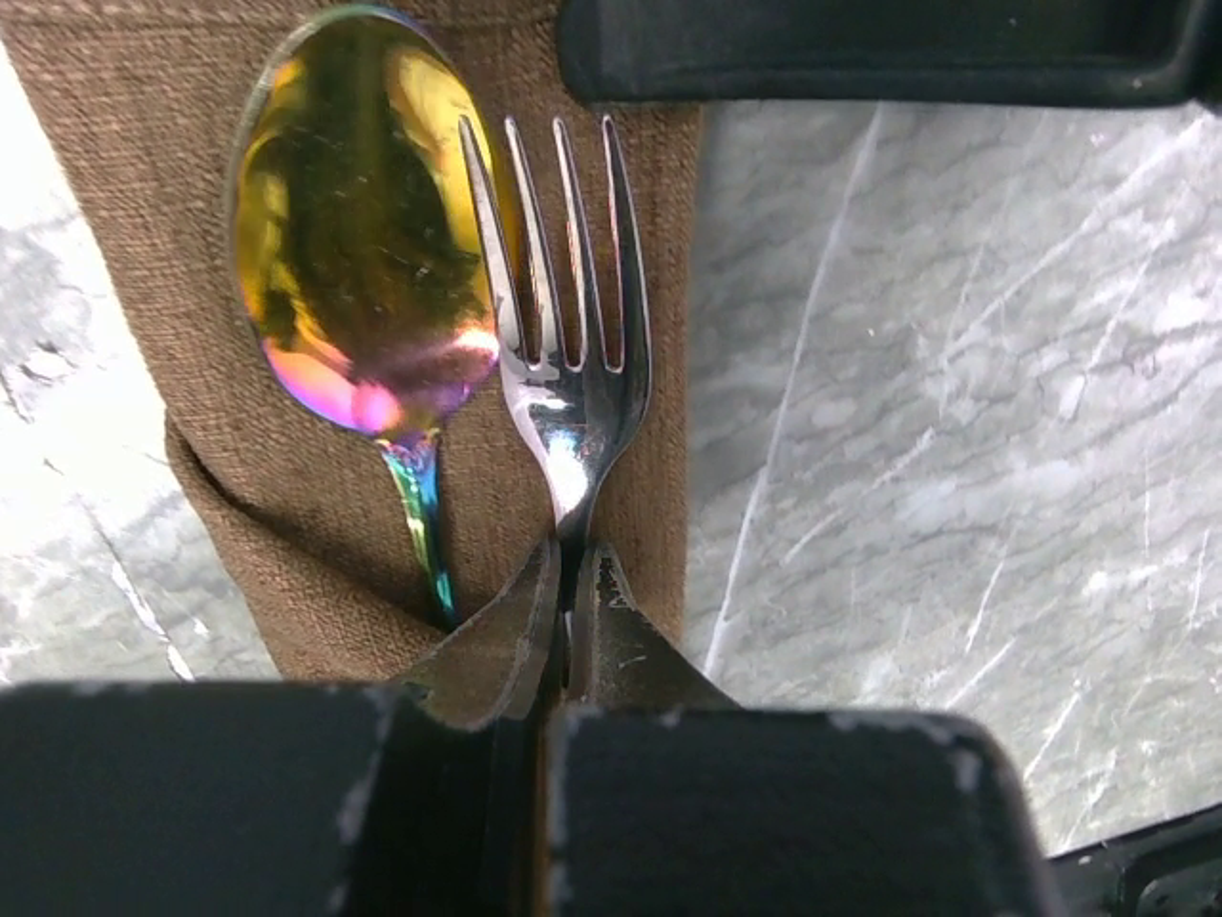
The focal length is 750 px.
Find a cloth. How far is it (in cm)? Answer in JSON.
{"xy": [138, 85], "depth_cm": 10.9}
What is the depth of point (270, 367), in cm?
12.4
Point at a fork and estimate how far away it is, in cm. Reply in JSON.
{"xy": [579, 402], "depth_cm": 13.3}
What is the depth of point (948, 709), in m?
0.220
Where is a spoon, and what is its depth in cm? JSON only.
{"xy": [354, 237], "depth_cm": 11.6}
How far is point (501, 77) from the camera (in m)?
0.117
